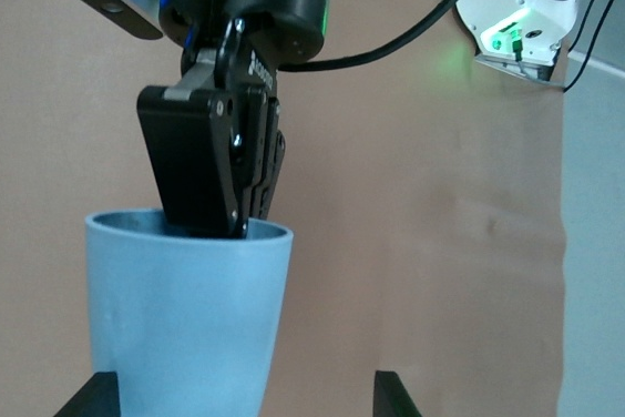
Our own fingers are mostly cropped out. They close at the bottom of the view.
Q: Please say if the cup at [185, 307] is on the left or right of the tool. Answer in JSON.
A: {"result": "left"}
